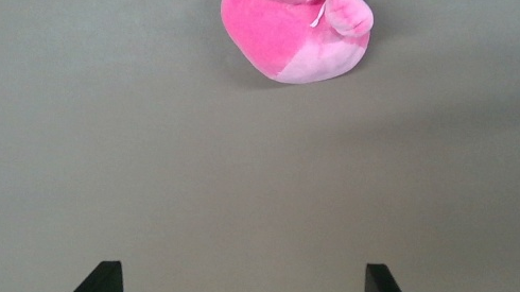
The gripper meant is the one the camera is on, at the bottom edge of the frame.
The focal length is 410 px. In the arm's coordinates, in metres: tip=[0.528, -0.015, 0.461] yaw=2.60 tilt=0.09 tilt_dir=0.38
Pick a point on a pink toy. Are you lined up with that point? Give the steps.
Pink toy: at (296, 15)
Where the gripper would land: (280, 126)
Error right in the image: about 0.024 m
Error up in the image: about 0.141 m
Image right, in the arm's axes = (cos(yaw), sin(yaw)) = (cos(2.60), sin(2.60)) = (-0.857, 0.516)
Image up, in the arm's axes = (-sin(yaw), cos(yaw)) = (-0.516, -0.857)
Move = error right * image right + error up * image up = 0.024 * (-0.857, 0.516) + 0.141 * (-0.516, -0.857) = (-0.093, -0.108) m
New position = tip + move = (0.528, -0.015) + (-0.093, -0.108) = (0.435, -0.123) m
Distance to move = sqrt((-0.093)^2 + (-0.108)^2) = 0.143 m
Lined up (within 0.02 m)? 0.143 >= 0.02, so no
